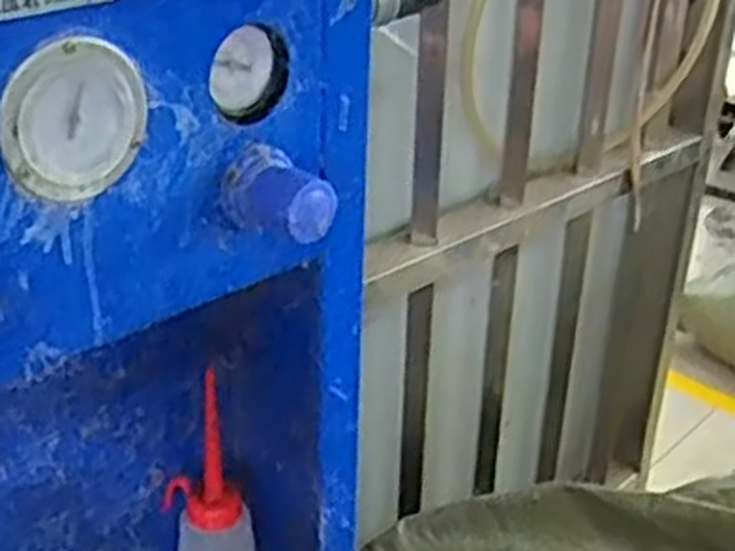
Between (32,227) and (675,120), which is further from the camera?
(675,120)

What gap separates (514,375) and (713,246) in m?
1.74

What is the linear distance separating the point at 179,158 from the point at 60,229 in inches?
2.20

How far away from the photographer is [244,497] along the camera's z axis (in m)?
0.65

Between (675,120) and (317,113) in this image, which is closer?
(317,113)

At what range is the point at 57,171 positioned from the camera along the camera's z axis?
37.4 centimetres

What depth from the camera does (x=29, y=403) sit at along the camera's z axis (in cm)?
54.0

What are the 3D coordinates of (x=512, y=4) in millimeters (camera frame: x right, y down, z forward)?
(106, -197, 775)

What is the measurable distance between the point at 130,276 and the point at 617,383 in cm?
78.7

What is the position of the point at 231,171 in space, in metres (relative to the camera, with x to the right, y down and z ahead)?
(-0.056, -0.043, 0.436)

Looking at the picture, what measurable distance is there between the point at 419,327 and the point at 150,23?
0.45m

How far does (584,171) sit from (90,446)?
50.1 centimetres

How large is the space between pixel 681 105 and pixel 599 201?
0.432ft

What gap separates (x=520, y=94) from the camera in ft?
2.63

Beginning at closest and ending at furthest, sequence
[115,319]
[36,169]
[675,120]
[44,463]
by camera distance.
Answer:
[36,169]
[115,319]
[44,463]
[675,120]

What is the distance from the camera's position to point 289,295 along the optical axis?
60.9 centimetres

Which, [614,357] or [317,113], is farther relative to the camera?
[614,357]

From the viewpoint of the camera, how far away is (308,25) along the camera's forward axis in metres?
0.44

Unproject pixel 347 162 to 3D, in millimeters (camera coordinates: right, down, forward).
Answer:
(-9, -52, 485)

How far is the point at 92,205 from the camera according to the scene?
0.40 m

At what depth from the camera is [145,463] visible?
615 mm

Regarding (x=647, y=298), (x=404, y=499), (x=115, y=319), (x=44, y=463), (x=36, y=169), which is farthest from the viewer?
(x=647, y=298)

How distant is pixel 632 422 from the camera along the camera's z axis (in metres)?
1.14
